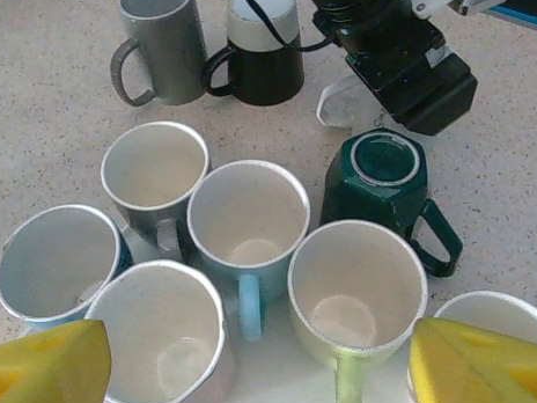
Would moving the dark green mug at pixel (x=377, y=181) rightward in the camera view bring it horizontally closer to the grey mug at pixel (x=161, y=38)?
no
From the camera's perspective, should a hand pushing the dark green mug at pixel (x=377, y=181) sideways away from the gripper start on its left or right side?
left
Assuming the grey mug at pixel (x=161, y=38) and the dark green mug at pixel (x=377, y=181) were identical in real size, which would cover more pixels, the dark green mug at pixel (x=377, y=181) or the grey mug at pixel (x=161, y=38)?
the dark green mug
With one ping from a sonar on the camera, would it pick up the echo off the dark green mug at pixel (x=377, y=181) before the one off the grey mug at pixel (x=161, y=38)?
yes
